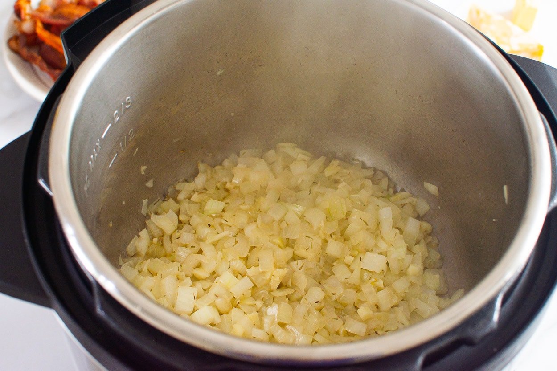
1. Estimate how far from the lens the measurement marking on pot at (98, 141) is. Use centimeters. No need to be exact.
Close to 38 centimeters.
